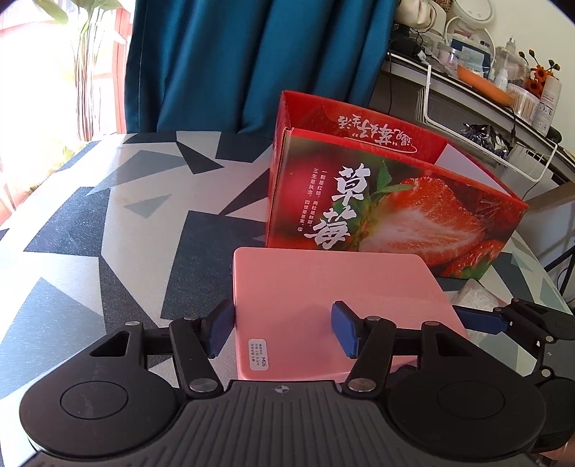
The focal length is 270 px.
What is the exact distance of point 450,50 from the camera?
0.439 metres

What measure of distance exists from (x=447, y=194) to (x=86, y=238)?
367mm

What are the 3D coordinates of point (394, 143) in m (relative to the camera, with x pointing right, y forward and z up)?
(0.186, 0.401, 0.165)

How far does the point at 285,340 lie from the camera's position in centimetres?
14.0

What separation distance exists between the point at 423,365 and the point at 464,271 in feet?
0.957

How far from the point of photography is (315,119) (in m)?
0.381

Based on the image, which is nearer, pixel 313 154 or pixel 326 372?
pixel 326 372

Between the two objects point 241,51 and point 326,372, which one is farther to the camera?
point 241,51

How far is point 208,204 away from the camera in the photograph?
31.6 centimetres

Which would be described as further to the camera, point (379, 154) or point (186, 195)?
point (186, 195)

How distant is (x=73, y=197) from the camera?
0.909 feet

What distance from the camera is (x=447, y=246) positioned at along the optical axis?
25.7 cm

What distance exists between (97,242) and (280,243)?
0.625 ft

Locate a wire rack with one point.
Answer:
[505,162]

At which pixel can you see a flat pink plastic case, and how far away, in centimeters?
(305, 293), 17.1 centimeters

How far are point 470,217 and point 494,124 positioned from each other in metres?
0.443

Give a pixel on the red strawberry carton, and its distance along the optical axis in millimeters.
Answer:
(395, 216), 232 millimeters

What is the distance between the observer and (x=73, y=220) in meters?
0.246

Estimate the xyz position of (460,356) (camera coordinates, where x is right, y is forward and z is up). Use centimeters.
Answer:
(5.8, 6.8, -3.7)

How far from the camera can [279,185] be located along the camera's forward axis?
21.7 centimetres
